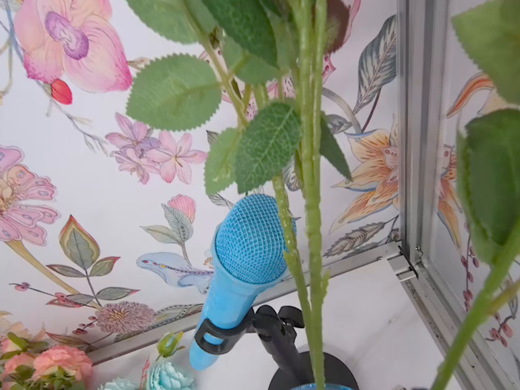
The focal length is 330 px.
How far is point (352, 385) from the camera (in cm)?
37.6
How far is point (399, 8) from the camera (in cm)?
32.1
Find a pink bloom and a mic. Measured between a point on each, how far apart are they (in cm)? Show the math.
Pink bloom: pixel (67, 37), depth ≈ 28.3 cm
Mic: pixel (247, 249), depth ≈ 18.0 cm
Difference across the image ≈ 23.3 cm
Depth difference = 28.3 - 18.0 = 10.3 cm
Straight-line distance = √(difference across the image² + depth difference²) = √(23.3² + 10.3²) = 25.5 cm
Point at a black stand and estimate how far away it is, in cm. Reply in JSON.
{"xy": [270, 325], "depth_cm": 26.3}
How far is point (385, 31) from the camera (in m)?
0.334
